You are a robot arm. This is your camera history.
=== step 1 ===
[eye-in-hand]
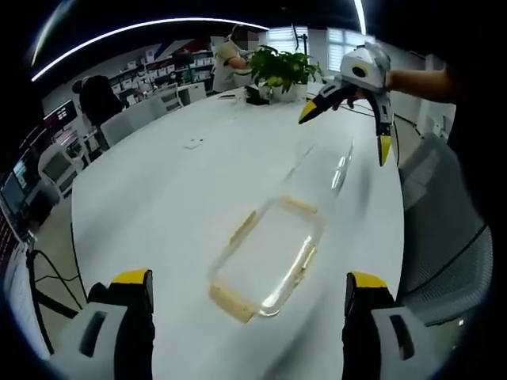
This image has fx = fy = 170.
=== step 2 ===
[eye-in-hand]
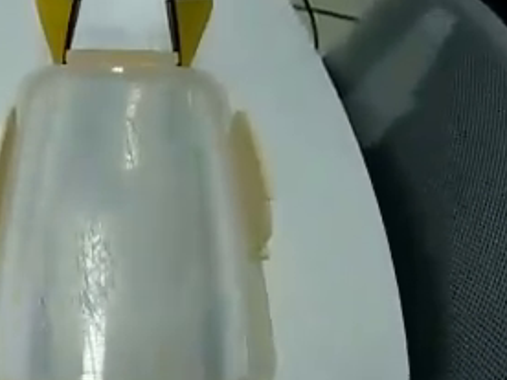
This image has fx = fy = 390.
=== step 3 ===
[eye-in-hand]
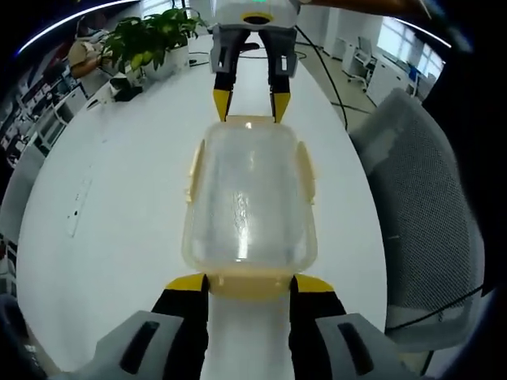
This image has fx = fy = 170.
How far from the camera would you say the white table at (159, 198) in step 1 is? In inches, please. 12.9 inches
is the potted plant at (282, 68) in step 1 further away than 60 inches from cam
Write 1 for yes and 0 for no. 0
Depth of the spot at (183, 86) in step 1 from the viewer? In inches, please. 105.1 inches
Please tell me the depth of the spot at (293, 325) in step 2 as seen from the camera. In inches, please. 9.5 inches
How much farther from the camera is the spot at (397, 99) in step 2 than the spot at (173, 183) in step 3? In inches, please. 4.3 inches
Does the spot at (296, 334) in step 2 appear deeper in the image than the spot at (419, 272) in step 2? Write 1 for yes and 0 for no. 0
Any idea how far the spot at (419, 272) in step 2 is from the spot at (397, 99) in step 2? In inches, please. 6.3 inches
